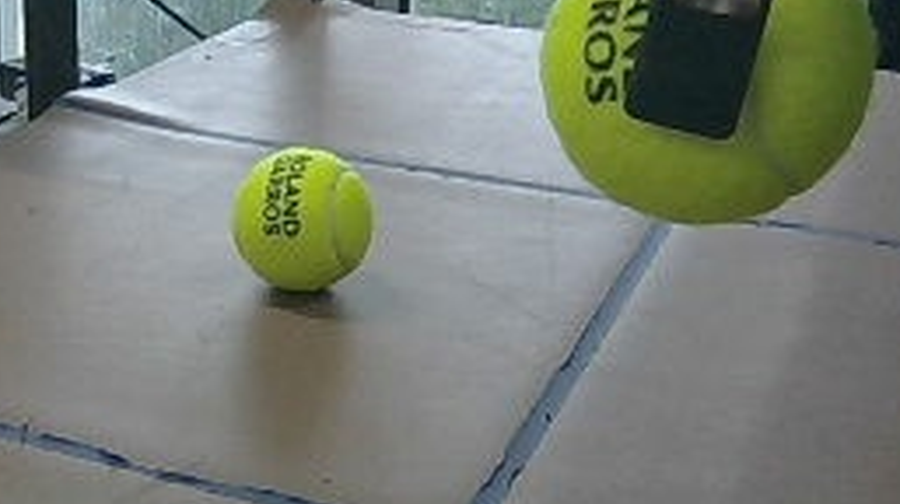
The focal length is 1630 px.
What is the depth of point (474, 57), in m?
1.270
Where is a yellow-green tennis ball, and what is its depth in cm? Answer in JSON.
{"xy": [306, 208], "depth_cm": 76.9}
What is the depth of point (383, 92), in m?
1.162
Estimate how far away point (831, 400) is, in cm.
69.1
